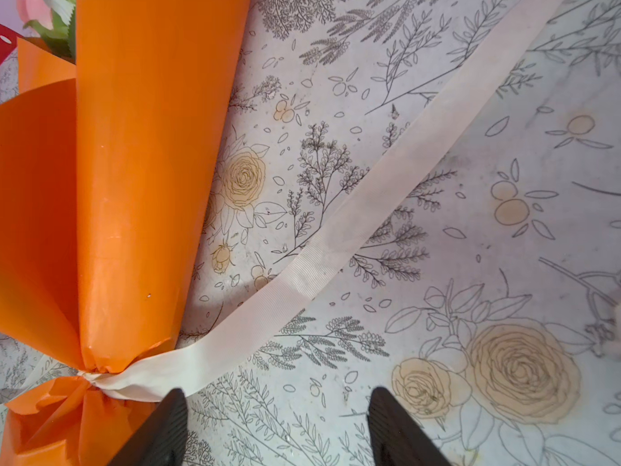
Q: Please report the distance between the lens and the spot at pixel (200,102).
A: 175 mm.
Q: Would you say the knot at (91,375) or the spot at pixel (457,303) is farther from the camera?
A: The knot at (91,375).
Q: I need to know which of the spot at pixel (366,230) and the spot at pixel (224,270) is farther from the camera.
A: The spot at pixel (224,270).
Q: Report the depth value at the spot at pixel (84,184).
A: 151 mm.
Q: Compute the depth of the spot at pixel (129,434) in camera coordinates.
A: 171 mm.
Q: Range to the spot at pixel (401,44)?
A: 180 mm.
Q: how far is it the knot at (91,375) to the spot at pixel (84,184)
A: 119 mm.
